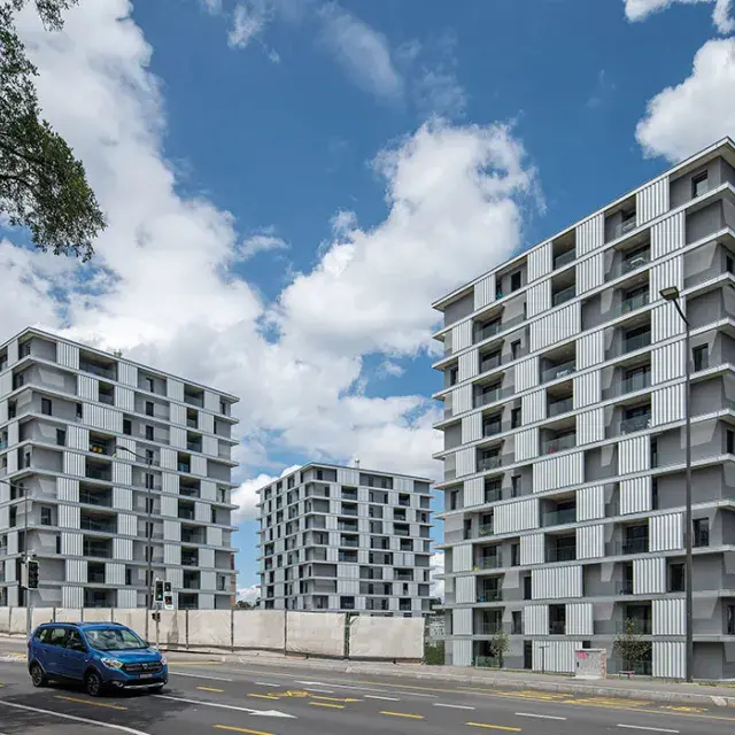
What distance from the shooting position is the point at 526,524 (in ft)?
199

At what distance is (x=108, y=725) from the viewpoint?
15852mm

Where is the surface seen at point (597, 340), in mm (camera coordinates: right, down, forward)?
(14309, -1677, 56750)

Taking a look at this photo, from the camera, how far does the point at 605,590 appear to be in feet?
177

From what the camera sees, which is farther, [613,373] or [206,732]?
[613,373]

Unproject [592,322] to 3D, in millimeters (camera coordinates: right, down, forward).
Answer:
(14351, -2900, 58375)

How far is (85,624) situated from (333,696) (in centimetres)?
636

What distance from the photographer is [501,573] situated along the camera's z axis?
62.9 meters

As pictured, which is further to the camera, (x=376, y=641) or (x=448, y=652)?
(x=448, y=652)

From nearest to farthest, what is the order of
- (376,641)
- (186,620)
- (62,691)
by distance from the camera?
(62,691) < (376,641) < (186,620)

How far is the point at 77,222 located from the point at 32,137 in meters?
1.93

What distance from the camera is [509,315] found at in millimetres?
65750

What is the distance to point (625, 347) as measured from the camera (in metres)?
55.8

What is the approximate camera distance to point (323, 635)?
137 feet

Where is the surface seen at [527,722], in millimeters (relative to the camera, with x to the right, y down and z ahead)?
(3051, 6768, 17391)

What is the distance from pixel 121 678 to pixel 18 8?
46.0 feet

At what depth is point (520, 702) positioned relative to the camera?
72.8 feet

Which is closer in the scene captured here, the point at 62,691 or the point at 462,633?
the point at 62,691

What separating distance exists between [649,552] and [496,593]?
15.0 m

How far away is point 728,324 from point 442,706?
3488cm

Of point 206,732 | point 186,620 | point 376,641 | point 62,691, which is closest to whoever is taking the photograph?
point 206,732

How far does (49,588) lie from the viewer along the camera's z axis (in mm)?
79188

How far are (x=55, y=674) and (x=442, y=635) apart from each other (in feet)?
165
